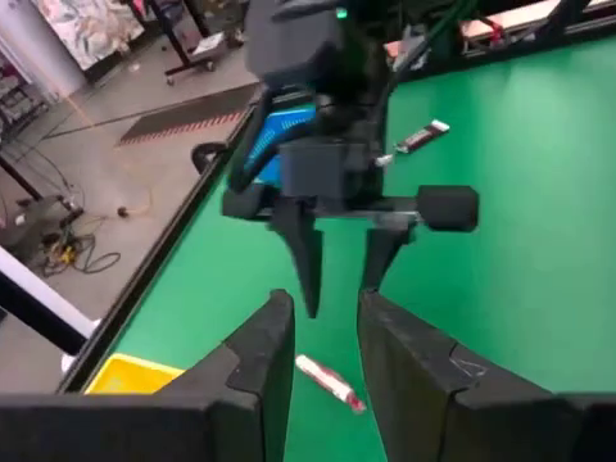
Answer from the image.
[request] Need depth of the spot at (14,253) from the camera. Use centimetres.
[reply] around 278.1 centimetres
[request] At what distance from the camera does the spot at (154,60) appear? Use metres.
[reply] around 5.115 metres
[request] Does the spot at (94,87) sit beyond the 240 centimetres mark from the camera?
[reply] yes
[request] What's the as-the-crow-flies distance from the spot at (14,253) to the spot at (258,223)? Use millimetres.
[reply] around 2976 millimetres
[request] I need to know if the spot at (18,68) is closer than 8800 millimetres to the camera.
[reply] yes
